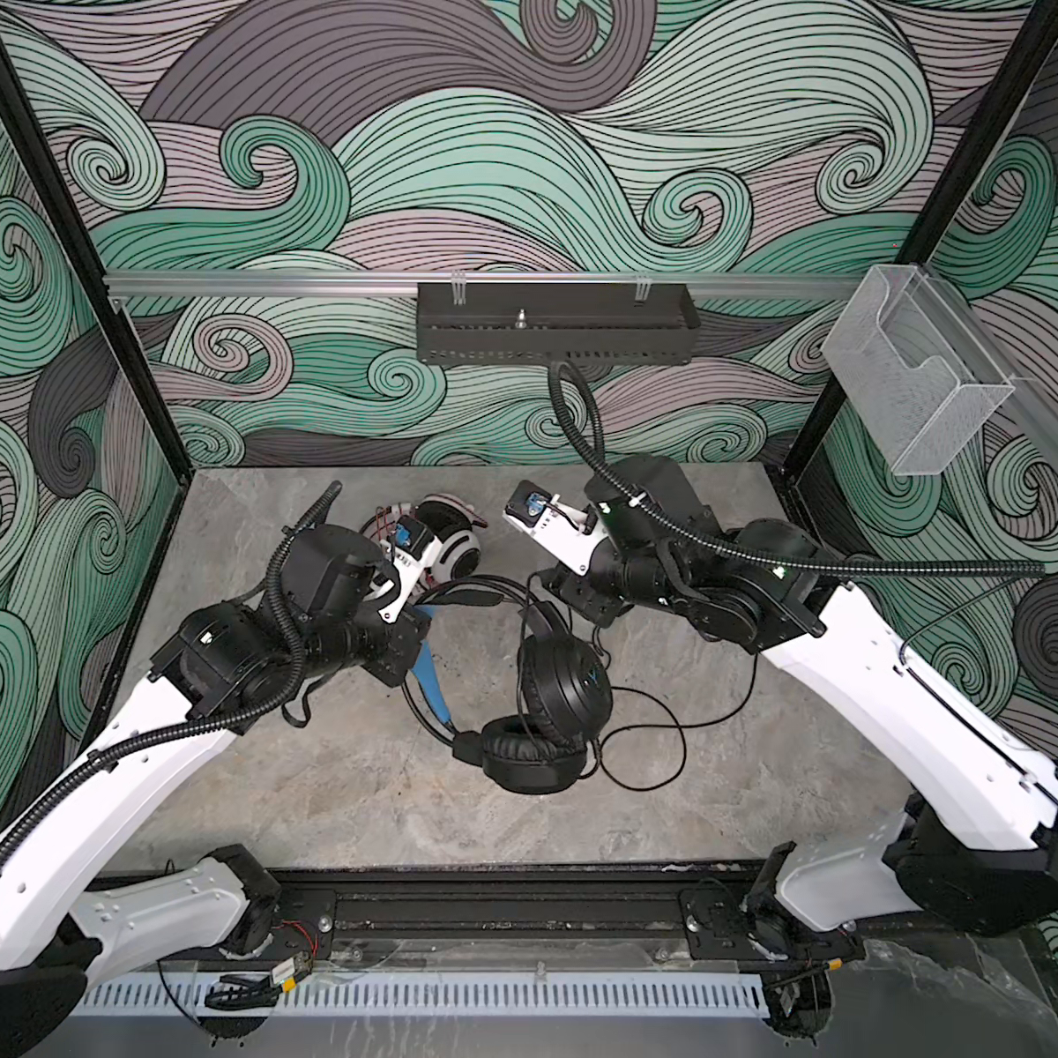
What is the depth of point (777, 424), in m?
1.223
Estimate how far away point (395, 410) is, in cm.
118.8
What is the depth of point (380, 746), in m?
0.891
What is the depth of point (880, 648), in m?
0.414
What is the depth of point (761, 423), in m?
1.229
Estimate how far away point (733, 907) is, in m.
0.754
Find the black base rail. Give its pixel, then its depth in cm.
(682, 914), 75.2 cm
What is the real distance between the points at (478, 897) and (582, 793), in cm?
18.6
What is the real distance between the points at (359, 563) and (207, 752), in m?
0.166
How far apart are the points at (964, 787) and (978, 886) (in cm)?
7.4
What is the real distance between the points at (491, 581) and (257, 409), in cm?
73.4
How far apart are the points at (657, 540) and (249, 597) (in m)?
0.314
